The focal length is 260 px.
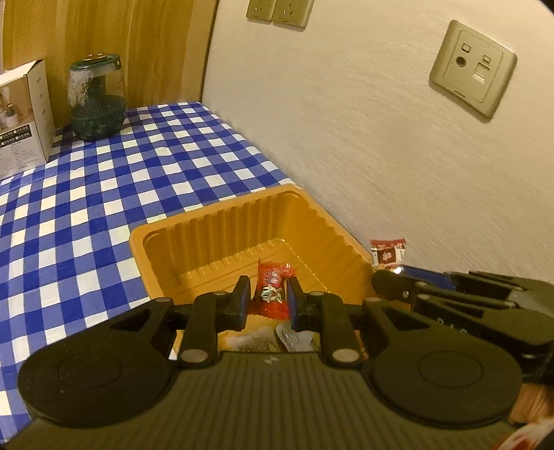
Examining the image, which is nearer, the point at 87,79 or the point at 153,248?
the point at 153,248

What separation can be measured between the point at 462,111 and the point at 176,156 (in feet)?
1.45

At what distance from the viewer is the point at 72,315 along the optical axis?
0.20 m

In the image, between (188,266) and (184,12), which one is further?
(184,12)

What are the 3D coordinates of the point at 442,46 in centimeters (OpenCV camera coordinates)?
(19.2, -19.1, 18.9)

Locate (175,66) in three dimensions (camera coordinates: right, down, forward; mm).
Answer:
(-232, -375, 529)

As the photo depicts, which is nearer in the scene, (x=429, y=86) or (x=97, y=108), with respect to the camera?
(x=429, y=86)

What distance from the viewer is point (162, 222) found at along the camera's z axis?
24.0cm

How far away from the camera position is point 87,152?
0.39 m

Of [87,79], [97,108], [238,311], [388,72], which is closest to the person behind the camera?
[238,311]

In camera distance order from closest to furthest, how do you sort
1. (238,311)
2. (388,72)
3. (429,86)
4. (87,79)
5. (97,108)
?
(238,311)
(429,86)
(388,72)
(87,79)
(97,108)

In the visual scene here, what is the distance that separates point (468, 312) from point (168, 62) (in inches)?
27.05

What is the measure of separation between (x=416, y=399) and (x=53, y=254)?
0.37 meters

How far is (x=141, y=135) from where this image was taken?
0.47m

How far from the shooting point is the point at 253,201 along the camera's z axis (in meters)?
0.29

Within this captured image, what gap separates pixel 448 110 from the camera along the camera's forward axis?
22.0 centimetres

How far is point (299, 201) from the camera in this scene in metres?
0.32

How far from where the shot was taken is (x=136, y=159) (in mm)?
407

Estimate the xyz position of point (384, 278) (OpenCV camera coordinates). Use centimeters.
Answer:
(8.8, 4.5, 18.0)

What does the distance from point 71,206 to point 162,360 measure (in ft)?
1.20

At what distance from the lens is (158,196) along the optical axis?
0.36 metres

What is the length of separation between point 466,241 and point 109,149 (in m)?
0.59

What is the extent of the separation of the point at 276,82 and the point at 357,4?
0.21 m
